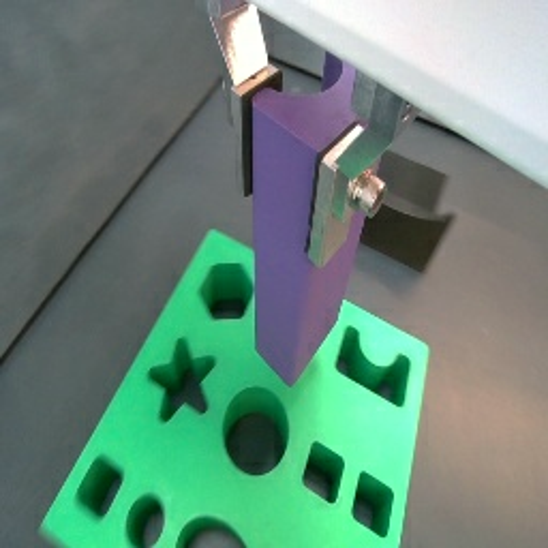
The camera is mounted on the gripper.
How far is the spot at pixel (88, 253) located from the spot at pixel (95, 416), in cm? 15.2 centimeters.
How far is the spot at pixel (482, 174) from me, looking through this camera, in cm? 49.0 centimeters.
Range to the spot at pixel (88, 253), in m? 0.392 meters.
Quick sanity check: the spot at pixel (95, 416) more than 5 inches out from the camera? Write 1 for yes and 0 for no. 1
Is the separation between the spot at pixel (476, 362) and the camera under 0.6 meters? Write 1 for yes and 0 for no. 1
